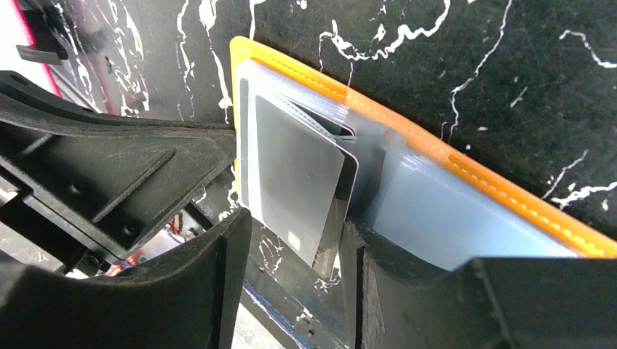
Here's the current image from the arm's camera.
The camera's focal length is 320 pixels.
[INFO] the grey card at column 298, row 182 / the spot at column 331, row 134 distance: 1.2 in
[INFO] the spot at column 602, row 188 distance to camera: 3.2 in
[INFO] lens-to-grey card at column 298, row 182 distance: 5.3 in
